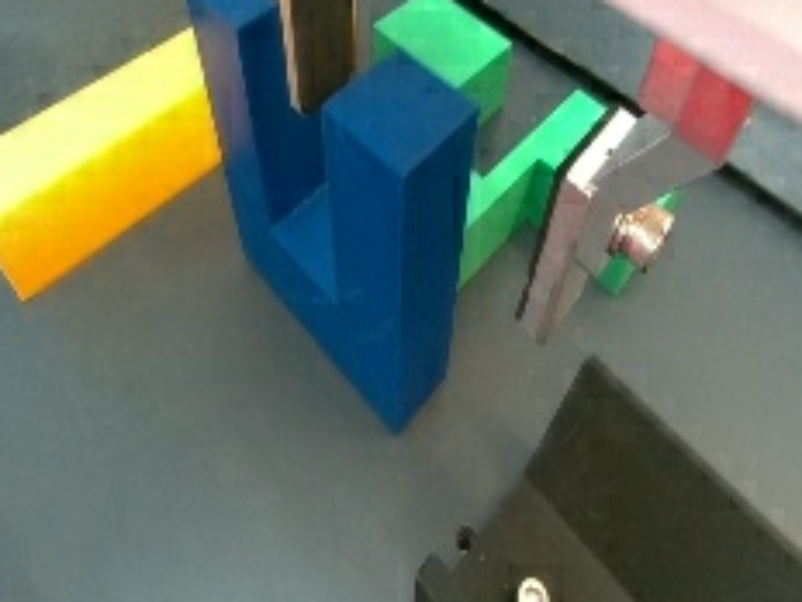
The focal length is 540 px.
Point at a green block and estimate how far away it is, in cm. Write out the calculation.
Location: (471, 57)
Edge pixels: (389, 15), (505, 84)
Apparent size = √((505 − 389)² + (84 − 15)²) = 135 px
Real size ≈ 6.9 cm
Distance = focal length × real size ÷ apparent size = 540 × 6.9 ÷ 135 = 27.6 cm
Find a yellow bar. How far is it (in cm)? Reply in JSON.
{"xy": [63, 185], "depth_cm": 22.8}
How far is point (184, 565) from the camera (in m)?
0.185
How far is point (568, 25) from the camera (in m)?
0.310
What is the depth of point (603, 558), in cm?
17.8
